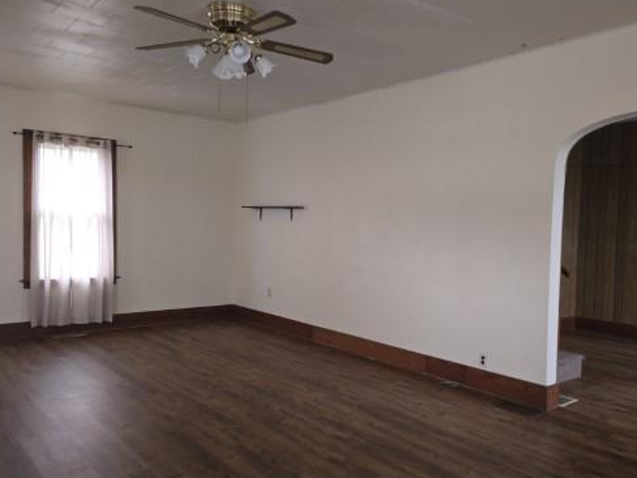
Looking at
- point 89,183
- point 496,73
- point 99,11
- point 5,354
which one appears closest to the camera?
point 99,11

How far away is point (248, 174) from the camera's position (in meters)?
7.69

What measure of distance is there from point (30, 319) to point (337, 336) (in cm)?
348

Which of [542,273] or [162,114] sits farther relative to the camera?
[162,114]

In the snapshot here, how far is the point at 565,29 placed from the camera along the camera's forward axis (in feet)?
12.0

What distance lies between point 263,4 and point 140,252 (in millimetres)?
4473

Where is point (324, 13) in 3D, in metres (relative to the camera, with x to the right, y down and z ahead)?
(0.04, -1.47, 3.60)

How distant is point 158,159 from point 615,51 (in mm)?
5506

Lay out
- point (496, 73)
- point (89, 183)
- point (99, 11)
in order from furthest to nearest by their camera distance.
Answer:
point (89, 183) → point (496, 73) → point (99, 11)

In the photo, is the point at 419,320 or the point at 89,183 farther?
the point at 89,183

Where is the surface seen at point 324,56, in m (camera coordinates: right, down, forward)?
(0.04, -1.12, 3.38)

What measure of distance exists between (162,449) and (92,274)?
385 centimetres

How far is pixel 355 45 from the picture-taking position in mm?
4199

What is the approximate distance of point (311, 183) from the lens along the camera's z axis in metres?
6.47

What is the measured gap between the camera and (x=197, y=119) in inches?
297

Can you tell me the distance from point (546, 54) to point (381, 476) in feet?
10.6

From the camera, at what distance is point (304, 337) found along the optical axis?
254 inches

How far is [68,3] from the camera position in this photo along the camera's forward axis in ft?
11.9

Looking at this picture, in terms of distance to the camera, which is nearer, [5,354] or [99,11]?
[99,11]

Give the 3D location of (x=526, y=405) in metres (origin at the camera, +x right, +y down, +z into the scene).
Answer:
(1.62, 1.30, 4.09)

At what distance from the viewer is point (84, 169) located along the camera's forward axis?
6.61m

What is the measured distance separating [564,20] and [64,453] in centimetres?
413

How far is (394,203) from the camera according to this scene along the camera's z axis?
5.33 meters
